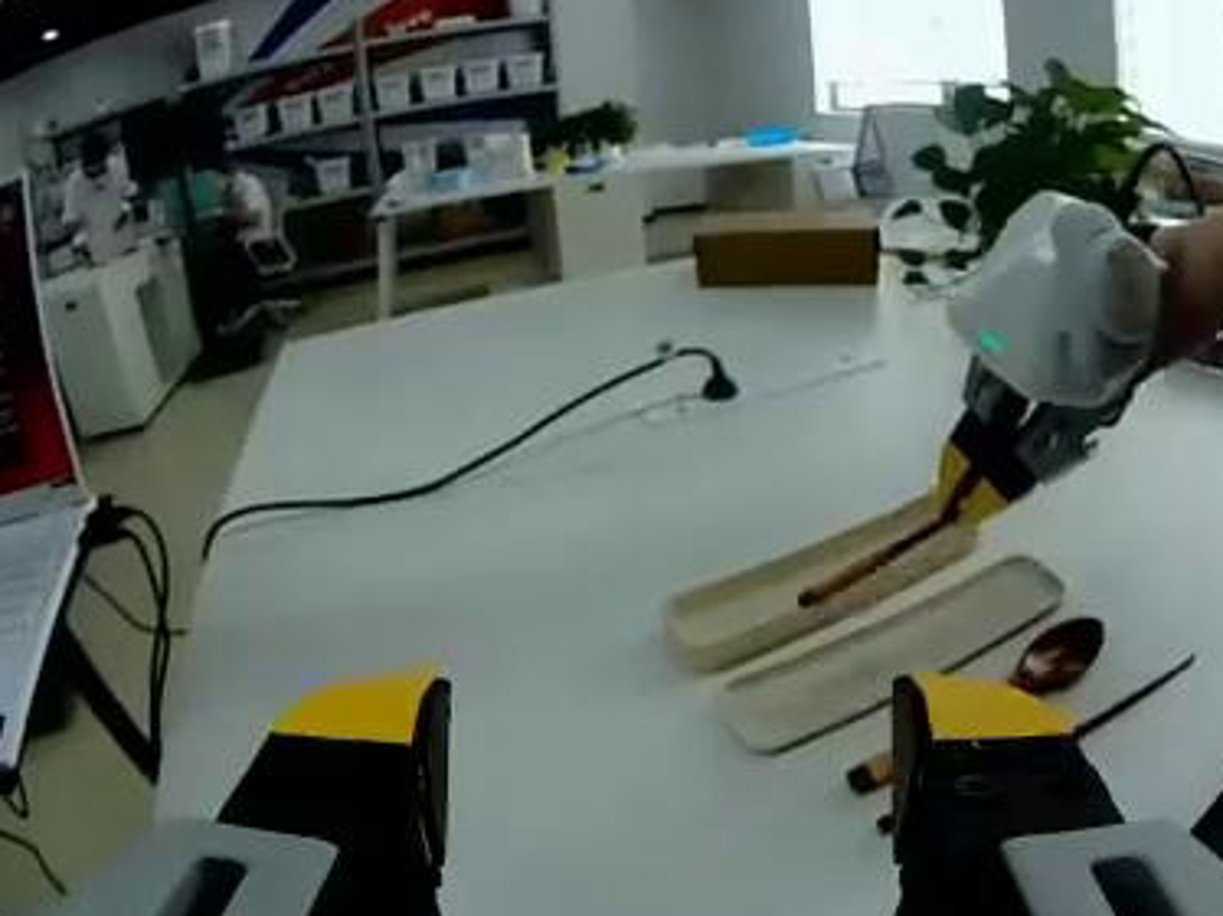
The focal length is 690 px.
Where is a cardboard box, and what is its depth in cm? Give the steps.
Position in the image: (789, 243)
Edge pixels: (694, 250), (877, 245)
Span in the image = sqrt((877 - 694)^2 + (250 - 245)^2) = 183 px
Real span ≈ 29.9 cm
Depth = focal length * real span / span in the image = 690 * 29.9 / 183 = 112.7 cm
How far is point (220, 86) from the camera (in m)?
4.567
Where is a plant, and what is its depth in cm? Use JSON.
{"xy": [1070, 135], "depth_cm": 92.8}
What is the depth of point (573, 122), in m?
3.497
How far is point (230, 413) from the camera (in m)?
2.843
